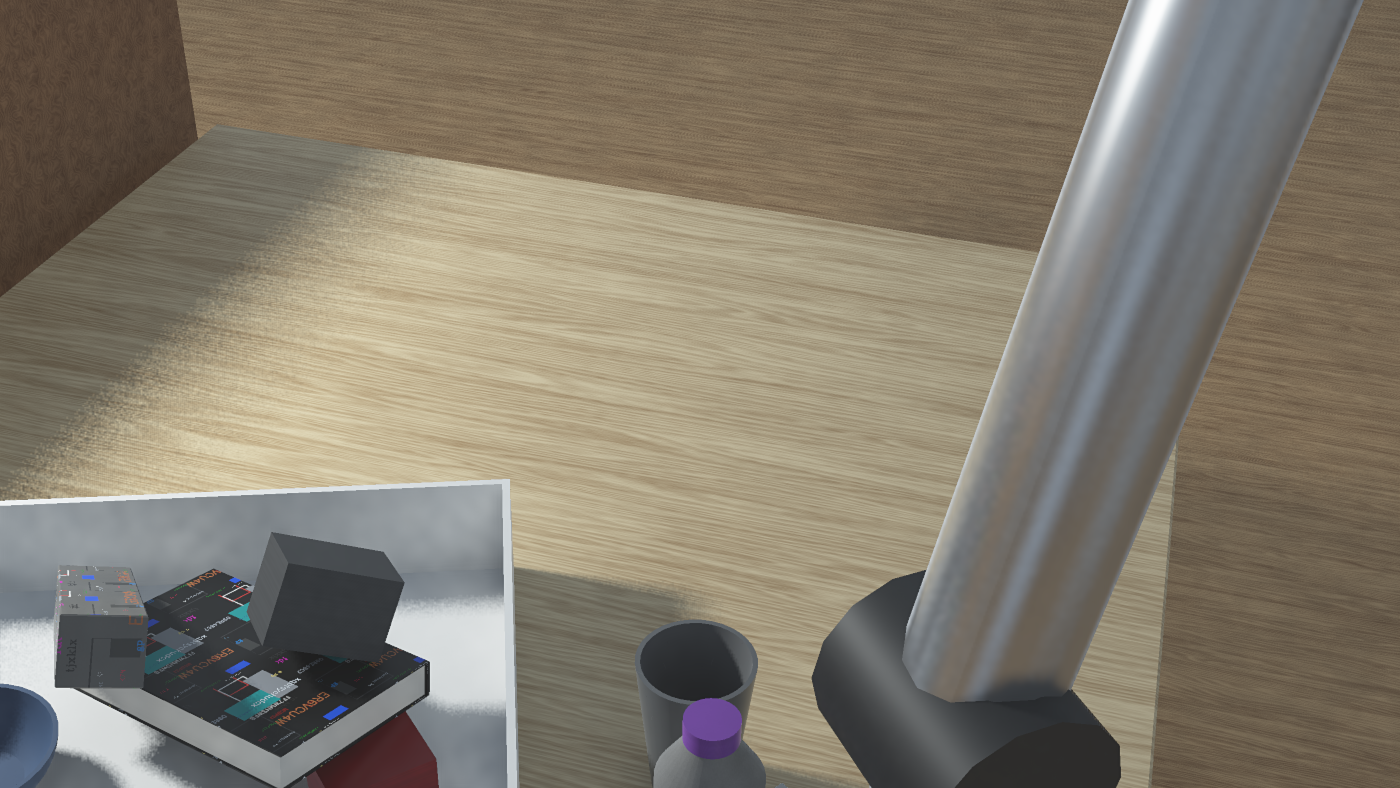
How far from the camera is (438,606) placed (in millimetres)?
1105

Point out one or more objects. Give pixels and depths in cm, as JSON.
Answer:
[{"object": "block", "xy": [324, 598], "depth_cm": 95.5}, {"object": "book", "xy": [257, 687], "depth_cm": 94.9}]

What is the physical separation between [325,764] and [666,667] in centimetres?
20.0

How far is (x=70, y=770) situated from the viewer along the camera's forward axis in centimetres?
97.7

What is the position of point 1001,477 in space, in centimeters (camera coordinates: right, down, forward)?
(12.3, 3.4, 68.3)

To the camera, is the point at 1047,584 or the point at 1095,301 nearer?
the point at 1095,301

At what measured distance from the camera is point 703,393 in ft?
4.354

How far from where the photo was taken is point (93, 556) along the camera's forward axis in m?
1.096

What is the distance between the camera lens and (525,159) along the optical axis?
305.0 cm

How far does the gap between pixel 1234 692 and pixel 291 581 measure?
134.0cm

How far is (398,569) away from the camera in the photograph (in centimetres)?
112.9

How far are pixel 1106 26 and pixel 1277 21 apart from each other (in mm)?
3244

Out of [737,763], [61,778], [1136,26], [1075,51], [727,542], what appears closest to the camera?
[1136,26]

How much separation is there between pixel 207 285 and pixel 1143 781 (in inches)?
34.83

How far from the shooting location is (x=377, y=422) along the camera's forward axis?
128.2cm

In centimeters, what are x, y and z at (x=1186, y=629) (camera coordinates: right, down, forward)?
(59.3, 28.7, 203.6)

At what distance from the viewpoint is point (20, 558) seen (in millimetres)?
1090

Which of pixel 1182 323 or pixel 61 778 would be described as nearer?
pixel 1182 323
